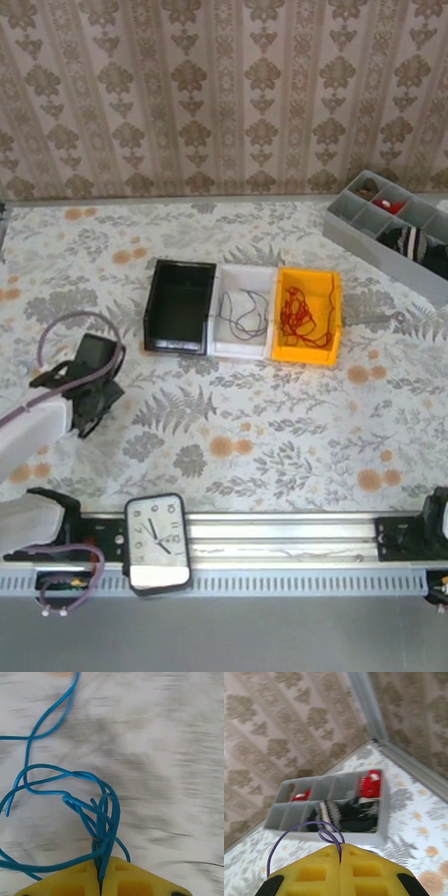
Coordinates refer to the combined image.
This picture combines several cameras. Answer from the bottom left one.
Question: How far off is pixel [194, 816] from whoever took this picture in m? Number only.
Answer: 0.129

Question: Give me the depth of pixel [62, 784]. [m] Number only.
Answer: 0.114

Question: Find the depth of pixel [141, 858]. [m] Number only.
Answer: 0.121

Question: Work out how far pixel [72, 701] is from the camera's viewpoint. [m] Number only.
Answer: 0.116

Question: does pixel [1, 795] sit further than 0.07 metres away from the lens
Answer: Yes

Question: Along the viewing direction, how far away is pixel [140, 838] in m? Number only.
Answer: 0.122

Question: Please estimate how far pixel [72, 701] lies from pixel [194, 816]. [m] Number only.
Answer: 0.094

